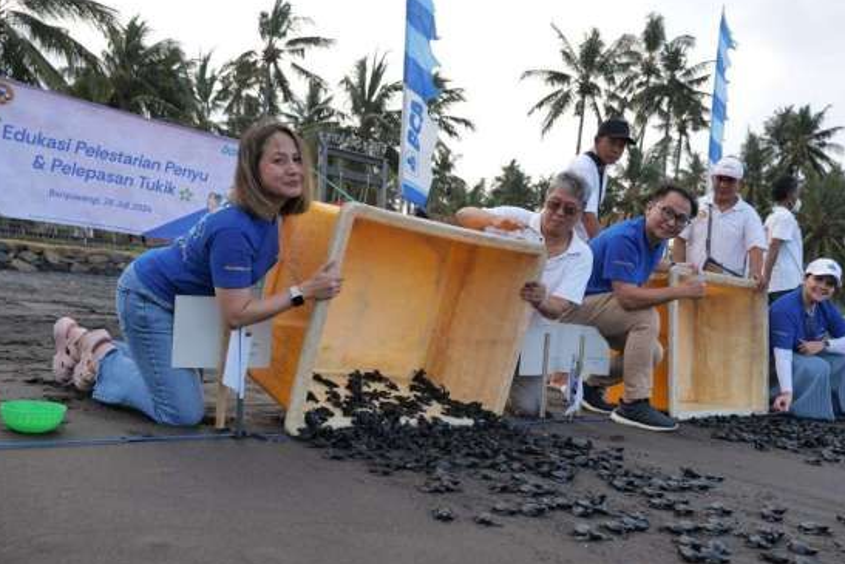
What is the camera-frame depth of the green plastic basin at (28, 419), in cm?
279.7
